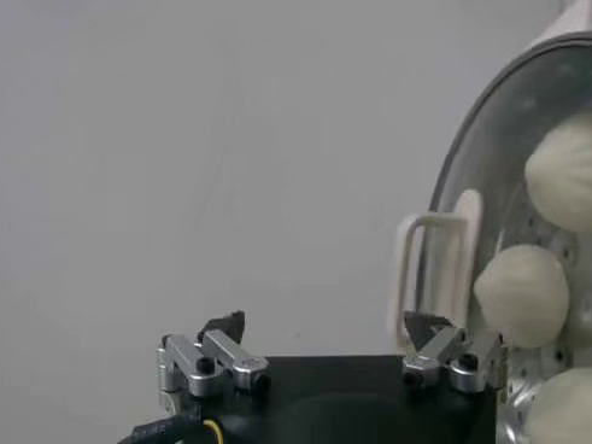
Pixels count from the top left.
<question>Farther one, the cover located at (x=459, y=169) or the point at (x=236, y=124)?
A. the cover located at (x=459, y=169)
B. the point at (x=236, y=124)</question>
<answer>B</answer>
